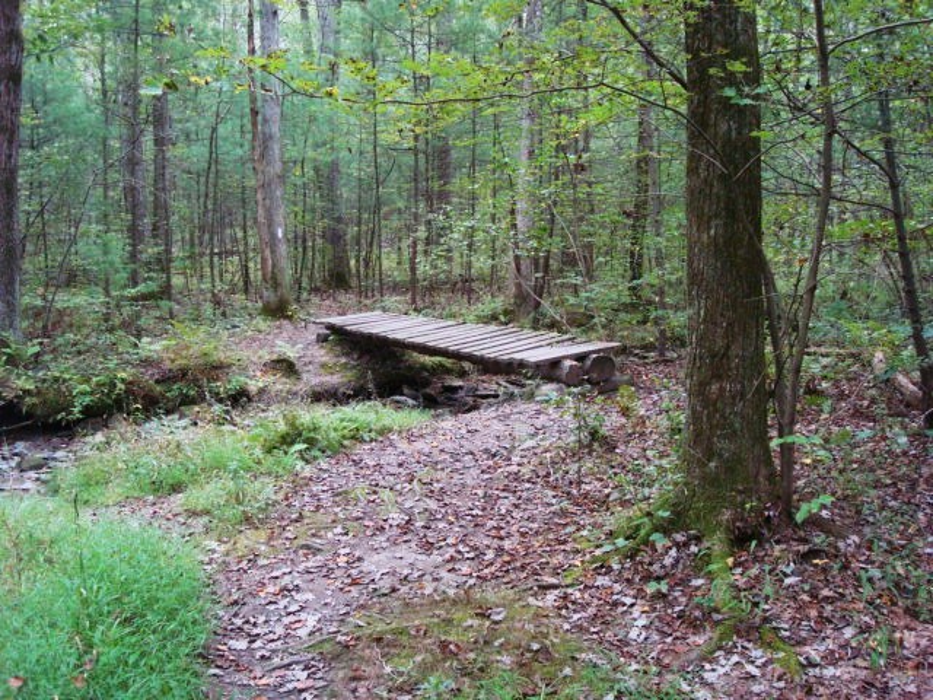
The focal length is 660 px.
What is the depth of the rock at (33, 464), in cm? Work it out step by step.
Edges: (16, 464), (47, 461)
Physical size ≈ 35.7 cm
Size in pixels = √((47 - 16)² + (464 - 461)²) = 31 px
Depth = focal length · physical size / size in pixels = 660 · 35.7 / 31 = 760.1 cm
